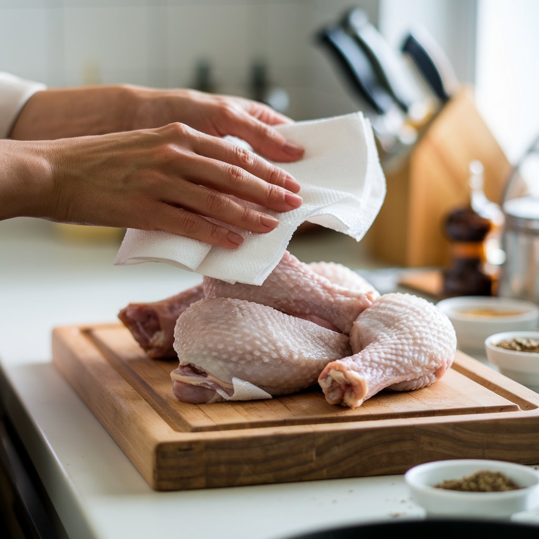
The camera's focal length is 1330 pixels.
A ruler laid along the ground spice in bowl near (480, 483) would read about 2 in.
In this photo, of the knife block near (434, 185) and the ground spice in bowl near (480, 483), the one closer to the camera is the ground spice in bowl.
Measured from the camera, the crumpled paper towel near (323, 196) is 38 in away.
